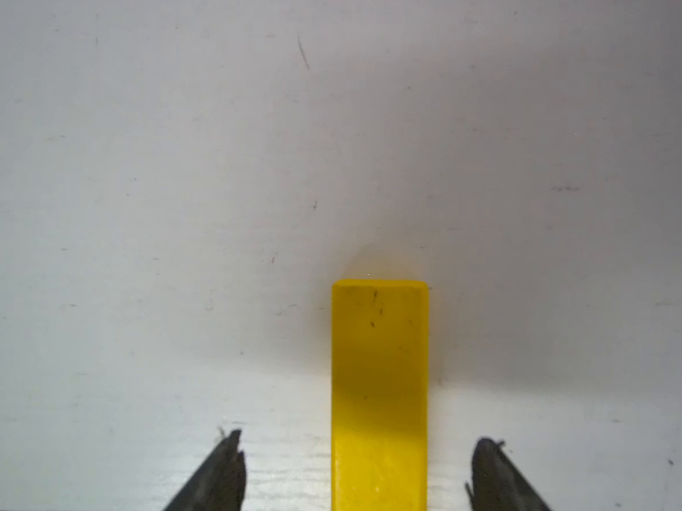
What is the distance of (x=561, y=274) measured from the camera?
12.5cm

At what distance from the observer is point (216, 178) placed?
133 mm

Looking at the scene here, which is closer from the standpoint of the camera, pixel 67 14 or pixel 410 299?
pixel 410 299

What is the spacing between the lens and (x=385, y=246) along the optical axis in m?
0.129

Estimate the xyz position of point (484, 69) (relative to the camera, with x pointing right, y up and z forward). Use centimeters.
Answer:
(4.7, 5.6, 12.3)

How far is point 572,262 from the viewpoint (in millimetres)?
124

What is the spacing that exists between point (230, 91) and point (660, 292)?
0.153 m

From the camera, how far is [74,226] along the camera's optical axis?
5.49 inches

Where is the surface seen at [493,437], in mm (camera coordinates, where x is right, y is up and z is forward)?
(51, -56, 130)

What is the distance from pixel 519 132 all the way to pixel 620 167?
0.033 m

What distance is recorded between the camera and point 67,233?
0.140 meters

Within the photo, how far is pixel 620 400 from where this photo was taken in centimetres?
12.5

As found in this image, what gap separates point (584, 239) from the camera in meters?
0.124

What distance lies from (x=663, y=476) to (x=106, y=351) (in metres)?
0.191

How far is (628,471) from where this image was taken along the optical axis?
0.415 feet

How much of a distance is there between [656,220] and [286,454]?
0.465 feet

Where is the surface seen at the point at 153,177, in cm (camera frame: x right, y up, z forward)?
(-6.6, 2.6, 13.6)

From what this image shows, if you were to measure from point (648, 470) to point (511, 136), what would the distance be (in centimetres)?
11.0

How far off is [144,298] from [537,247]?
0.442 feet
